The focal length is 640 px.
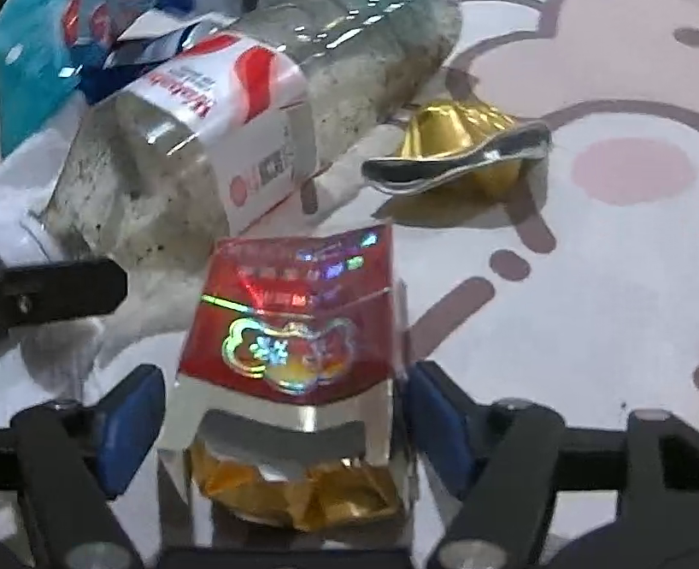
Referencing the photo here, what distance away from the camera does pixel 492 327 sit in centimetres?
18.4

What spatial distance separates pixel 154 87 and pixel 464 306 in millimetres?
131

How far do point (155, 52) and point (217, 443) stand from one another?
0.679ft

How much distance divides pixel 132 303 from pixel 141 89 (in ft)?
0.257

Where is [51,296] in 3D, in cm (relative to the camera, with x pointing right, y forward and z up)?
(-8.6, 17.2, -0.5)

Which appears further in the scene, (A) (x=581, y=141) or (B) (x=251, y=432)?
(A) (x=581, y=141)

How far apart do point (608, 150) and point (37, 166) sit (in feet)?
0.799

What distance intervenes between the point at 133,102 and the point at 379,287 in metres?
0.128

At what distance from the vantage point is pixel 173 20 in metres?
0.287

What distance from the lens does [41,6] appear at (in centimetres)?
28.8

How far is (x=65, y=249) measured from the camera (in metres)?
0.213

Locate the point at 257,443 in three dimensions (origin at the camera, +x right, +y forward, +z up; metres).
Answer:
(-0.017, 0.118, -0.030)

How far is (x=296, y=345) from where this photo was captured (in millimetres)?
130

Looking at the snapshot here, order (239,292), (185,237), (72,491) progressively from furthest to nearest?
1. (185,237)
2. (239,292)
3. (72,491)

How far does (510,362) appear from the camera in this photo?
174 mm

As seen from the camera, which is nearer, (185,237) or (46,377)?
(46,377)

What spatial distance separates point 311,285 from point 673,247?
0.123 meters

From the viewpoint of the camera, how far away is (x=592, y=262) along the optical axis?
0.193 meters

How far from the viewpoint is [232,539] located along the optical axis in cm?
13.6

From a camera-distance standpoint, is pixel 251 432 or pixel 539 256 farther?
pixel 539 256

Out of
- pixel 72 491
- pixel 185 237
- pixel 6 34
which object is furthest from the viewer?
pixel 6 34

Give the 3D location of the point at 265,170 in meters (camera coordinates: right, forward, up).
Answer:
(-0.030, 0.221, 0.040)

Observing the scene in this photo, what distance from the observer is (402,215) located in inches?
9.09
